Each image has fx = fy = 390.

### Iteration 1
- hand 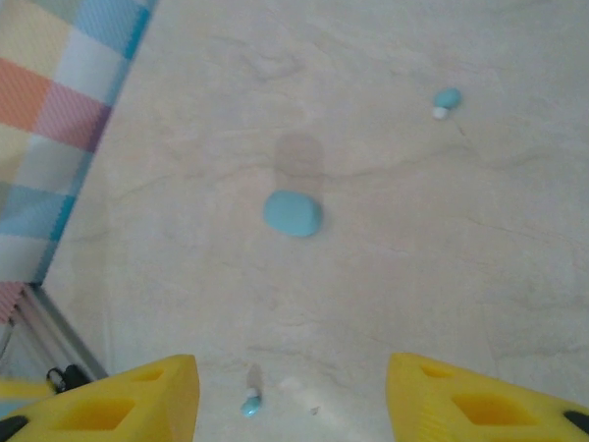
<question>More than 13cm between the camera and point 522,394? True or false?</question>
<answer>False.</answer>
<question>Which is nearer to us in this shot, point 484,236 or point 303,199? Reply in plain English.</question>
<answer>Closer: point 484,236</answer>

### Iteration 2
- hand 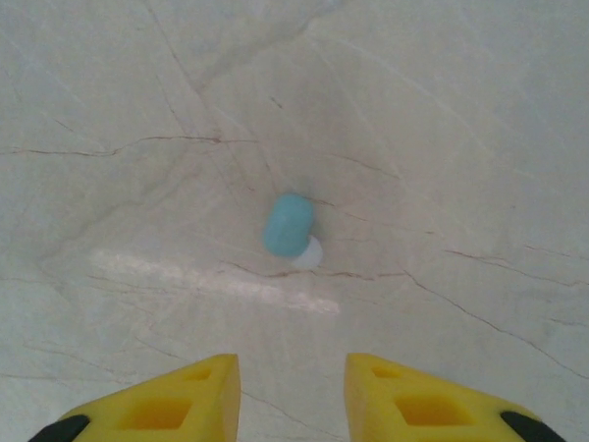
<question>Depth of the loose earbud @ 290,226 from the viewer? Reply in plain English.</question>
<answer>Its depth is about 12.6cm.</answer>
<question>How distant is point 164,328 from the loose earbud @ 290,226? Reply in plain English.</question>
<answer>~7.2cm</answer>
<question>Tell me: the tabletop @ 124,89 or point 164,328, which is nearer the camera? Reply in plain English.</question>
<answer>Going with the tabletop @ 124,89.</answer>

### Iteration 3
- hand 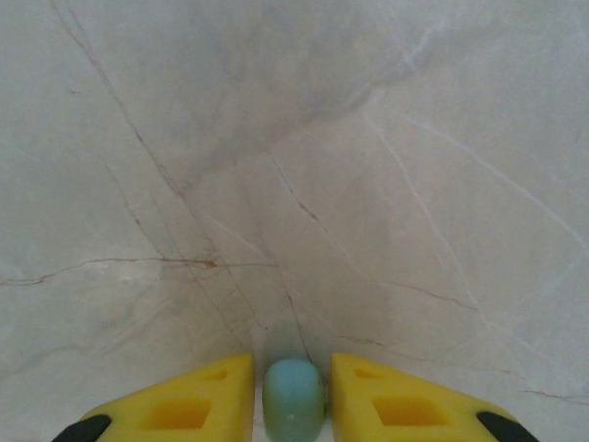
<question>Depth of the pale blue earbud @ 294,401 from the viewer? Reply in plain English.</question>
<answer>Roughly 8.6cm.</answer>
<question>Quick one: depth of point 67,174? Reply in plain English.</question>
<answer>Around 7.2cm.</answer>
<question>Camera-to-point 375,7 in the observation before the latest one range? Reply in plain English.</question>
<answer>About 11.4cm from the camera.</answer>
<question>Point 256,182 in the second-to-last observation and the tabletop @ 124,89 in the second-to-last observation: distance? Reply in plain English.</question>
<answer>approx 5.3cm</answer>

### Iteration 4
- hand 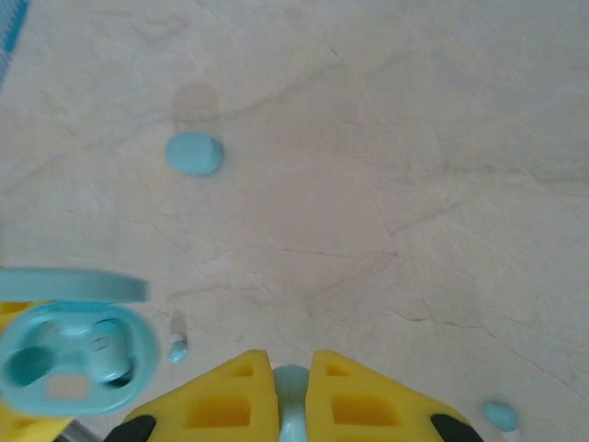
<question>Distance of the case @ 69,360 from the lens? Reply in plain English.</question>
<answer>About 13.7cm from the camera.</answer>
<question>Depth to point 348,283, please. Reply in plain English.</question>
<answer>That's 32.8cm.</answer>
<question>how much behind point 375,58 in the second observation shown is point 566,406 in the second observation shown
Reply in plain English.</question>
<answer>4.1cm, approximately.</answer>
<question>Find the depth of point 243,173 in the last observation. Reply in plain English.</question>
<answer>I'd estimate 38.5cm.</answer>

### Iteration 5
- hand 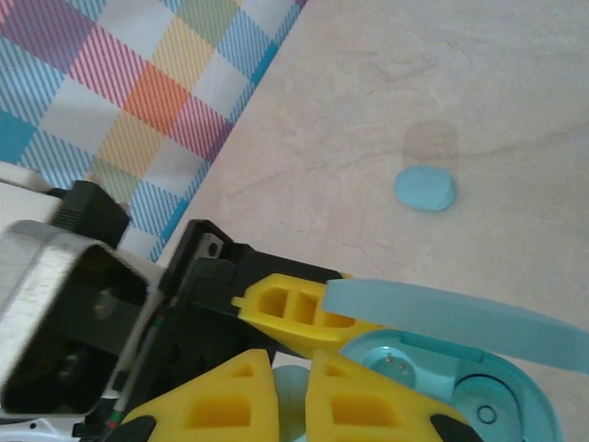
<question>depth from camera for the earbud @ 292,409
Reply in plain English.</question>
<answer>Maybe 7.8cm.</answer>
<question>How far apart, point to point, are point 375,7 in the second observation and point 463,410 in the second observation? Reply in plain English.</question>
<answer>Around 10.7cm.</answer>

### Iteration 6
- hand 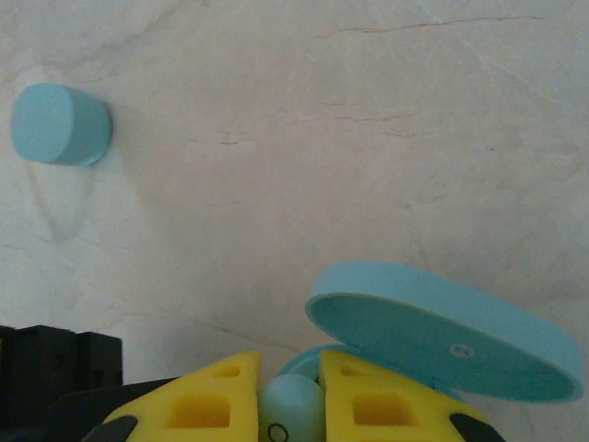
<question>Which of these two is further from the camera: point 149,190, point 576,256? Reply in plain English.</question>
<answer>I'd go with point 149,190.</answer>
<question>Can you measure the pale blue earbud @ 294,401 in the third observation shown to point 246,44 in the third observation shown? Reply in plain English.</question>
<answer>About 7.4cm apart.</answer>
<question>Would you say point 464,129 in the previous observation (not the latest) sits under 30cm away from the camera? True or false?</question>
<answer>False.</answer>
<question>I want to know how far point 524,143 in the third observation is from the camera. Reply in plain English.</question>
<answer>I'd say 7.6cm.</answer>
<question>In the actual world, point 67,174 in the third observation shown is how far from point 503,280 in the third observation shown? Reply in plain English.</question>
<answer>They're about 9.5cm apart.</answer>
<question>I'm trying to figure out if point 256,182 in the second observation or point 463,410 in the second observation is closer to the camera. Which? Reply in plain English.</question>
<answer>That would be point 463,410 in the second observation.</answer>
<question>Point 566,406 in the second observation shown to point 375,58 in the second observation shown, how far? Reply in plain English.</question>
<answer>That's roughly 15.9cm.</answer>
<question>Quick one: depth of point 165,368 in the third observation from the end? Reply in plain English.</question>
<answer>Close to 38.1cm.</answer>
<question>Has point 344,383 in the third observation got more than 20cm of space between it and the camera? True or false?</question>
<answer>False.</answer>
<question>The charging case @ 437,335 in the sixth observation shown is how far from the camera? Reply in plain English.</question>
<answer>It's roughly 8.4cm from the lens.</answer>
